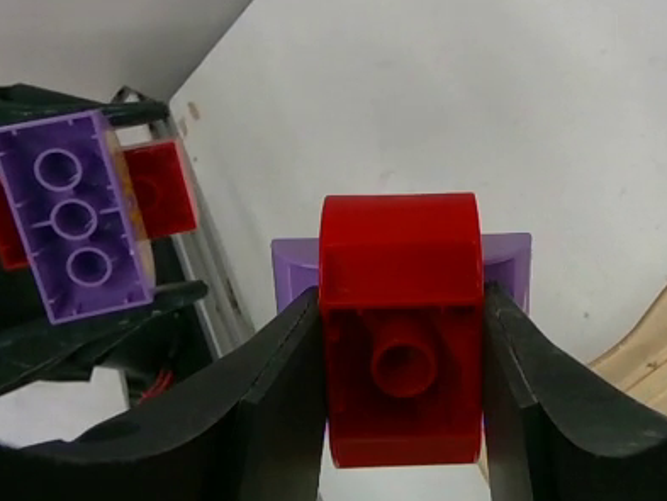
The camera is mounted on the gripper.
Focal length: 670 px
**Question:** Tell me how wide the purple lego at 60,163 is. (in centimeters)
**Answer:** 3.4

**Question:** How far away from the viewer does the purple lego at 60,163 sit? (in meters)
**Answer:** 0.200

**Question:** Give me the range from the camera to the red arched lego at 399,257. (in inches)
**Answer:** 5.1

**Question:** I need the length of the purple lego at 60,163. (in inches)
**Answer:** 2.5

